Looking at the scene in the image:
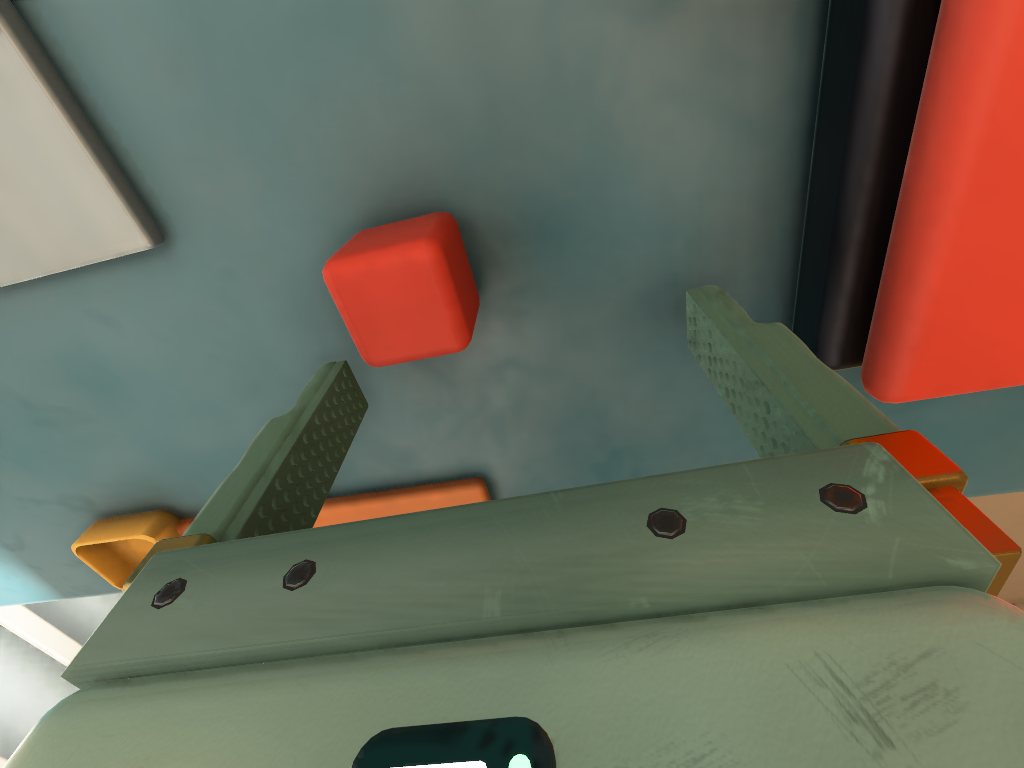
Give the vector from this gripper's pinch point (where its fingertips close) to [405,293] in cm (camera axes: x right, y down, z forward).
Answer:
(-3.0, -1.4, -2.9)

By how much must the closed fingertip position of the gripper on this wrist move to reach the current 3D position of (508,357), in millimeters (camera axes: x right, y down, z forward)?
(-2, 0, 22)

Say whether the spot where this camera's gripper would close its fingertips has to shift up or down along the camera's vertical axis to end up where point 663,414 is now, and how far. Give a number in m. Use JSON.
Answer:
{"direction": "down", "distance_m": 0.023}

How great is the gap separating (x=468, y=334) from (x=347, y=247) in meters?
0.04

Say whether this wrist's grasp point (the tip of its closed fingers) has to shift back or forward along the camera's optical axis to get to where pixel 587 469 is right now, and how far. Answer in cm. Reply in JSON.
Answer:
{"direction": "forward", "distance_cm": 5.3}

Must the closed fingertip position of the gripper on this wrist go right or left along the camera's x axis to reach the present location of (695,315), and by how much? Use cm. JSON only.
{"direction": "right", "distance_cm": 5.3}

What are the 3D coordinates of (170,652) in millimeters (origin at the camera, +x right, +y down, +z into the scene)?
(-44, 34, 58)

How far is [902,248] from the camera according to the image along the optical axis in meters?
0.11

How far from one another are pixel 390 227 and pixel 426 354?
4.0 cm

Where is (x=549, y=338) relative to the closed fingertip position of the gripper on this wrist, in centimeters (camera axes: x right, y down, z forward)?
(1.3, -0.6, 1.7)

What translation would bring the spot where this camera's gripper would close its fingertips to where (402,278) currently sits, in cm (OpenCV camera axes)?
(-3.0, -1.7, -3.1)

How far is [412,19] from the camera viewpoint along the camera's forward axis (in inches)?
4.66

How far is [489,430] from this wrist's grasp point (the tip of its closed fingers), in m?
0.05

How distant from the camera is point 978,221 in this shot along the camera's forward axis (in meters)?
0.10

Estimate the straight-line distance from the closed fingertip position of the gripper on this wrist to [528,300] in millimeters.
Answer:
21

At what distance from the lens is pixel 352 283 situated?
0.12 metres

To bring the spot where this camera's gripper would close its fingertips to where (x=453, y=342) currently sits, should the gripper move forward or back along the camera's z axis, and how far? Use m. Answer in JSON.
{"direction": "back", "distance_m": 0.021}

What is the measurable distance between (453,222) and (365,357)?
0.159ft

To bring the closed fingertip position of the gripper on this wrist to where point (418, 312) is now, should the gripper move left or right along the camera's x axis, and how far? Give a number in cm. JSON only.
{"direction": "left", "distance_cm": 2.7}

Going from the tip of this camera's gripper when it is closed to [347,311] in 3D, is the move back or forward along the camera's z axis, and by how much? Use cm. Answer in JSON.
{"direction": "back", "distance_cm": 2.5}
